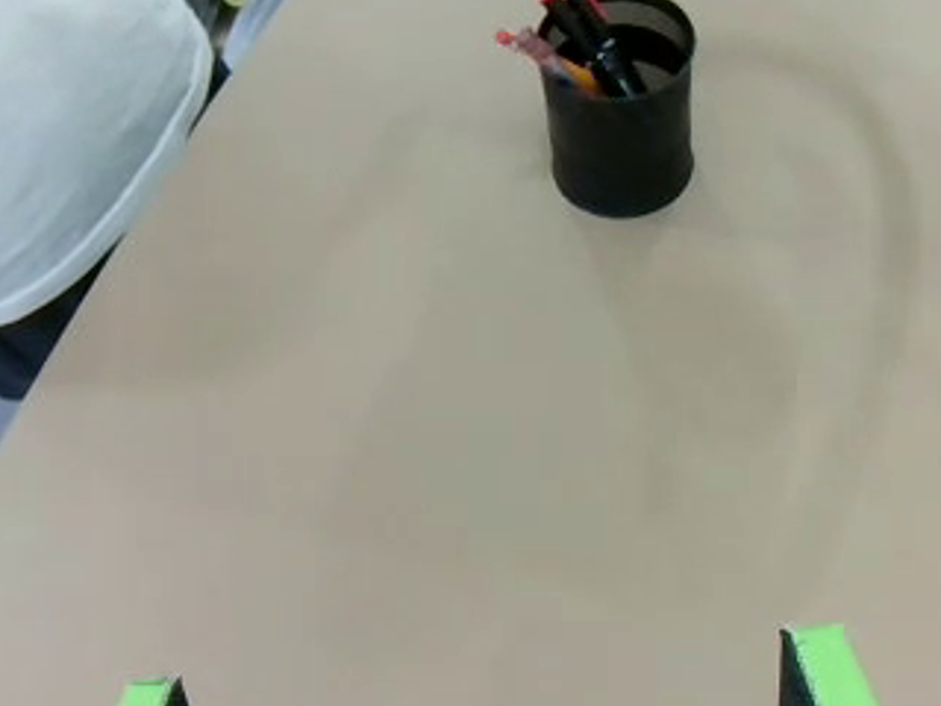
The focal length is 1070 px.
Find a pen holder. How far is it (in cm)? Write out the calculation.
Pixel: (621, 148)
Endpoints: (544, 99), (688, 103)
Apparent span = √((688 - 544)² + (103 - 99)²) = 144 px
Physical span ≈ 7.4 cm
Depth = focal length · physical span / apparent span = 1070 · 7.4 / 144 = 55.0 cm
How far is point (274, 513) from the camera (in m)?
0.543
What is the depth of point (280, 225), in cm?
62.8
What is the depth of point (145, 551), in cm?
54.4
